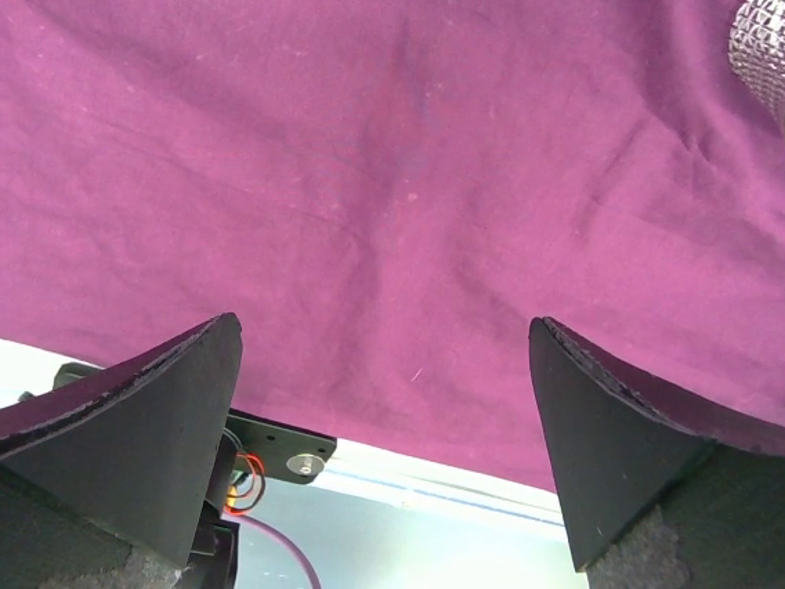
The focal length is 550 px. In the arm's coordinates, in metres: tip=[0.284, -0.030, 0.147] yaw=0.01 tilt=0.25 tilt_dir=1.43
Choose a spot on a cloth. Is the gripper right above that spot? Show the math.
Cloth: at (387, 143)
Spot straight below the gripper: (388, 132)
Error right in the image ≈ 0.000 m
Error up in the image ≈ -0.005 m
Image right, in the arm's axes = (cos(yaw), sin(yaw)) = (cos(0.01), sin(0.01)) = (1.000, 0.010)
Image up, in the arm's axes = (-sin(yaw), cos(yaw)) = (-0.010, 1.000)
Move = error right × image right + error up × image up = 0.000 × (1.000, 0.010) + (-0.005) × (-0.010, 1.000) = (0.000, -0.005) m
New position = tip + move = (0.284, -0.030) + (0.000, -0.005) = (0.284, -0.035) m
Distance to move = √(0.000² + (-0.005)²) = 0.005 m
Lined up (within 0.02 m)? 0.005 < 0.02, so yes
